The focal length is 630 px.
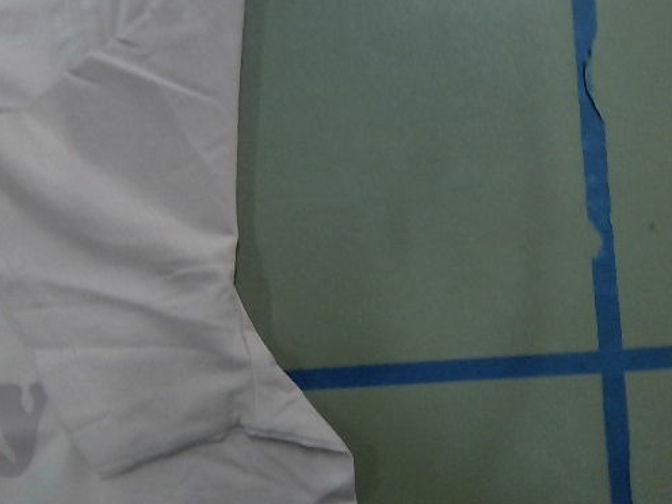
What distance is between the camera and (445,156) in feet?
0.908

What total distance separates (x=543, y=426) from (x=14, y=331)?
0.243 metres

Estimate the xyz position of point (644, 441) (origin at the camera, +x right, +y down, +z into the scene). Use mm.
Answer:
(132, 81, 273)

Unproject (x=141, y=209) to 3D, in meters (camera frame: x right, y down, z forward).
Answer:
(-0.090, -0.020, 0.289)

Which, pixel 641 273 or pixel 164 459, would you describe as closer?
pixel 641 273

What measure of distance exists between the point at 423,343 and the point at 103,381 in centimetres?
14.6

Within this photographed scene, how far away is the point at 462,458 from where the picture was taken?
0.280 m

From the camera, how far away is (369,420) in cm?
28.4

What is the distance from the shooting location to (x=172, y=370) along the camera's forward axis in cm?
28.7

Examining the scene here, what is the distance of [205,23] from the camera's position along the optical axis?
284mm

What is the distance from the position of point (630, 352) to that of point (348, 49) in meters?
0.181

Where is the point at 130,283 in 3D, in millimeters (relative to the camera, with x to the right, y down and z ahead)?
(-94, 15, 288)

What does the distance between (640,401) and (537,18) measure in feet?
0.564

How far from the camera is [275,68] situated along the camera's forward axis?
28.2 cm

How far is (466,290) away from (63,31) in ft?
0.731

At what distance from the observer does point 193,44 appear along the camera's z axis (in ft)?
0.936

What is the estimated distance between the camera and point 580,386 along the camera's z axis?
275 millimetres

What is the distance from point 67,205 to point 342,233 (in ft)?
0.424

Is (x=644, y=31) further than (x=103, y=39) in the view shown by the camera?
No

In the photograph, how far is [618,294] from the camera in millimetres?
272
